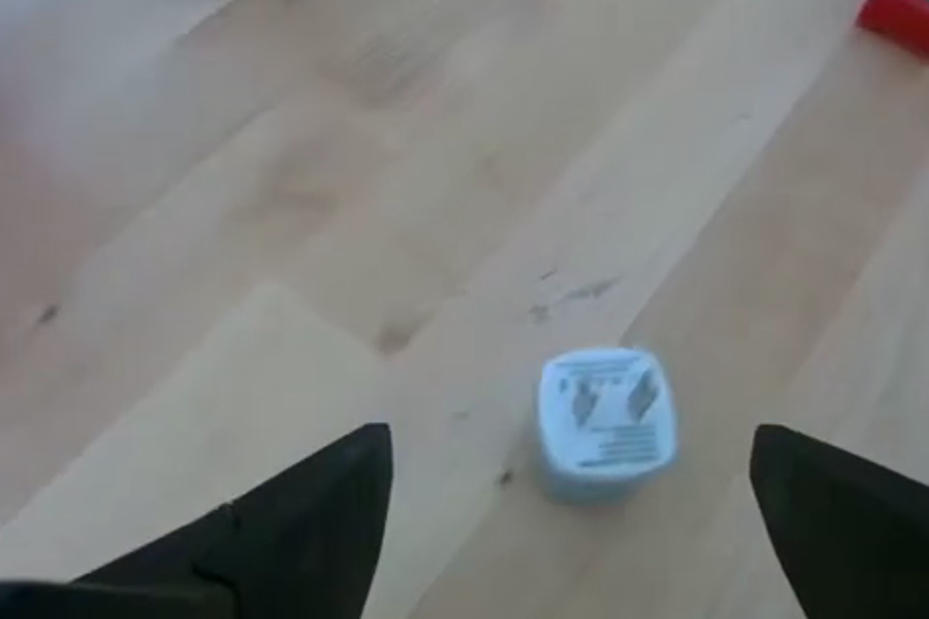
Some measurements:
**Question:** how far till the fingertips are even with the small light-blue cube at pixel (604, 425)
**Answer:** Estimated 2.8 centimeters.

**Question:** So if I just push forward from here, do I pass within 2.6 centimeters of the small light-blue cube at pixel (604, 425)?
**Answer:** yes

